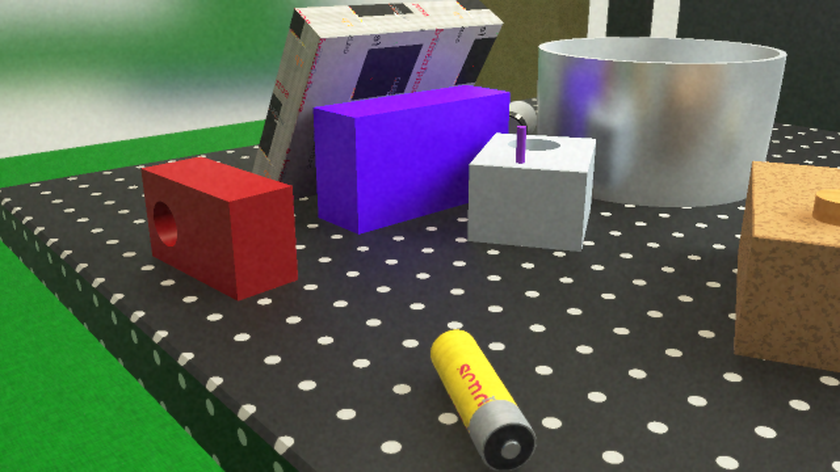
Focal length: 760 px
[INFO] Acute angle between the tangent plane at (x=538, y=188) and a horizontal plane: 90 degrees
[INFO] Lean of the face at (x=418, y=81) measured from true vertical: 30 degrees
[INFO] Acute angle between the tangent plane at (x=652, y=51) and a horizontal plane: 89 degrees
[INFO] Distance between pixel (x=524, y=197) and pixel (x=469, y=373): 136 mm
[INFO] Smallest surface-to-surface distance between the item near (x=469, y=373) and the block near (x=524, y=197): 110 mm
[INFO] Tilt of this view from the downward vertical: 70 degrees
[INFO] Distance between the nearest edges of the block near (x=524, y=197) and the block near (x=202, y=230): 81 mm
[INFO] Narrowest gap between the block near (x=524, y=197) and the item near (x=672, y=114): 14 mm
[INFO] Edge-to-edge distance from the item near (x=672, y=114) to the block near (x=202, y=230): 172 mm
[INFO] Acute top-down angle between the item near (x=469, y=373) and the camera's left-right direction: 76 degrees
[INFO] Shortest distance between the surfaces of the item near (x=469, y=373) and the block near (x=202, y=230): 87 mm
